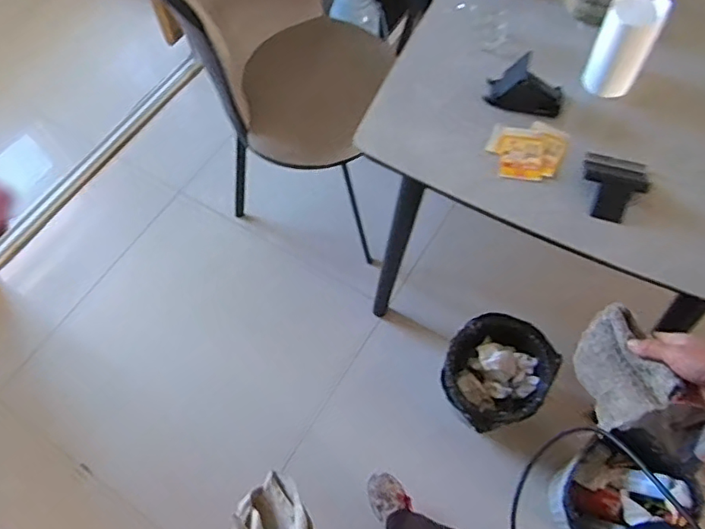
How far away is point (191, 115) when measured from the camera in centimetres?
178.1

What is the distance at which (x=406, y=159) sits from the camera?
94.0 centimetres

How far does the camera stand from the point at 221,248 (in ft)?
5.654

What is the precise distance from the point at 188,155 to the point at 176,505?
3.359ft

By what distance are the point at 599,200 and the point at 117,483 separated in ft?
4.333

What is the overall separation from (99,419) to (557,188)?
4.322 ft

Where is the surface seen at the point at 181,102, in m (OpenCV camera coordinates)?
(-0.550, -0.520, 1.782)

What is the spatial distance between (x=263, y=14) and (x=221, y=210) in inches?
24.37

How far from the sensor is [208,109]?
179.4cm

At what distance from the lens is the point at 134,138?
1745mm

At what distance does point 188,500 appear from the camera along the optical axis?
4.709ft

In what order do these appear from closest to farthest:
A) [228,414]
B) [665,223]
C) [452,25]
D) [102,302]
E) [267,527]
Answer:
1. [267,527]
2. [665,223]
3. [452,25]
4. [228,414]
5. [102,302]

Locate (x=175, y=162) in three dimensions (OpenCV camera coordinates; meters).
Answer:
(-0.560, -0.323, 1.754)

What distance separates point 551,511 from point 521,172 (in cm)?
80.5

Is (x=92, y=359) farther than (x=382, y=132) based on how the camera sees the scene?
Yes

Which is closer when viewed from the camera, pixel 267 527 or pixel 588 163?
pixel 267 527

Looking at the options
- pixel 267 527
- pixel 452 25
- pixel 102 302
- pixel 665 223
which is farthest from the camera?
pixel 102 302

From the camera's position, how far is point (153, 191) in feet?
5.733

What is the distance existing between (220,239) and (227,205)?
0.360 ft

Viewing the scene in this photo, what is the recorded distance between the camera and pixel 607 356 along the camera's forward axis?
2.169 feet

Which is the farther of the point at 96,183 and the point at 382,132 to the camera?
the point at 96,183

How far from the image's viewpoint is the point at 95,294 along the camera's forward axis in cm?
169.9

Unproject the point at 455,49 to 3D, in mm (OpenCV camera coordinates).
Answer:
(193, -402, 1040)
